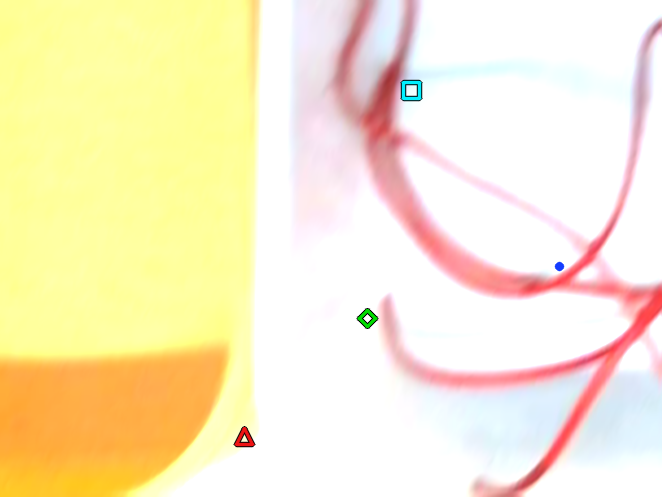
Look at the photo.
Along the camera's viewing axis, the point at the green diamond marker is 27.3 cm out.
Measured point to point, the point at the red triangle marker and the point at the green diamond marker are 5.3 cm apart.
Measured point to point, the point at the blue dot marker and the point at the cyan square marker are 7.6 cm apart.
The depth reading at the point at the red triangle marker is 25.3 cm.
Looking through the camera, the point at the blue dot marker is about 26.1 cm away.
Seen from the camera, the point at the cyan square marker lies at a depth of 28.7 cm.
